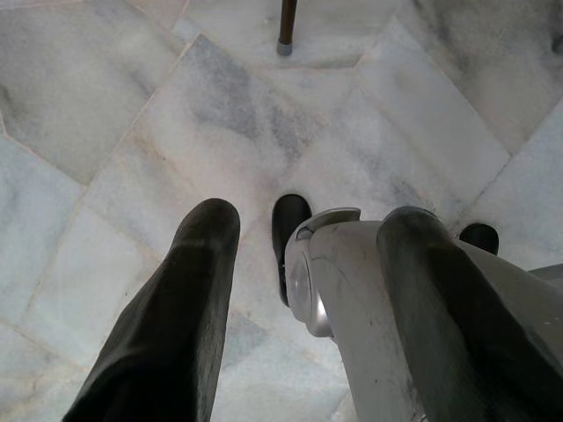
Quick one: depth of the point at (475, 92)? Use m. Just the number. 0.611
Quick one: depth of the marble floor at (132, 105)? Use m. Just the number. 0.610
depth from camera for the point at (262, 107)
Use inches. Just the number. 24.0
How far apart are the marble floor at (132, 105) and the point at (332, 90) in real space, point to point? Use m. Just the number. 0.346
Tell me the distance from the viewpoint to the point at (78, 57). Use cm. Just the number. 60.6
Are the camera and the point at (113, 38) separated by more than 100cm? nope
